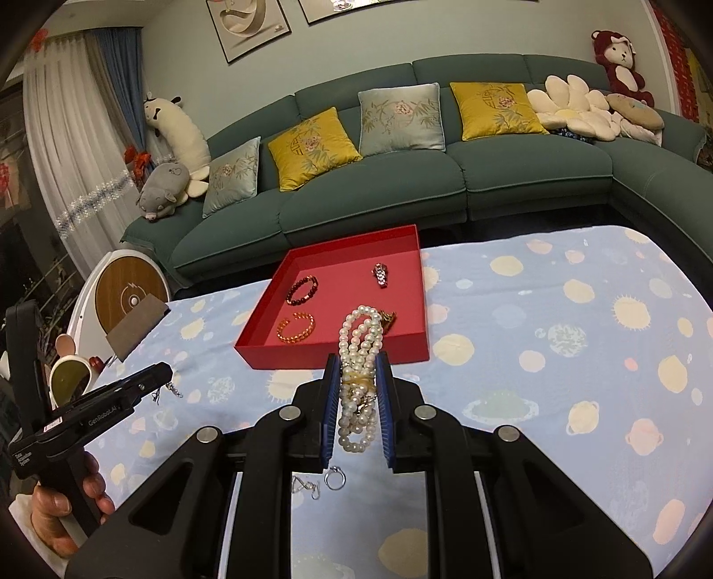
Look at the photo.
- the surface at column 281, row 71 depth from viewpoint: 127.3 centimetres.
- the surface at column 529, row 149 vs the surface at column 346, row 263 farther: The surface at column 529, row 149.
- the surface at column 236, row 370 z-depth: 36.1 centimetres.
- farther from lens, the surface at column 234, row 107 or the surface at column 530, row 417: The surface at column 234, row 107.
